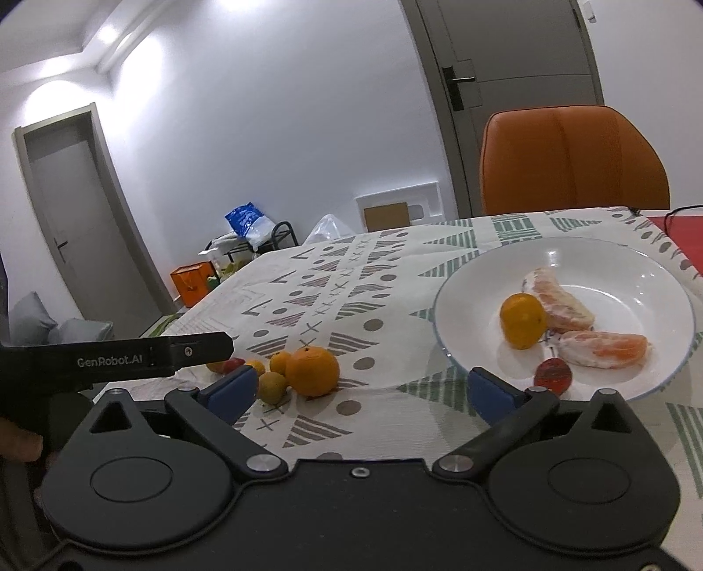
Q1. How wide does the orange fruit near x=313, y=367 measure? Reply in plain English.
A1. Looks like 4.1 cm.

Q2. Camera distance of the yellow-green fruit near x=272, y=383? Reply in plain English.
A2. Close to 24.6 cm.

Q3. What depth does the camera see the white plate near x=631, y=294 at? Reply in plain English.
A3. The white plate near x=631, y=294 sits about 20.2 cm away.

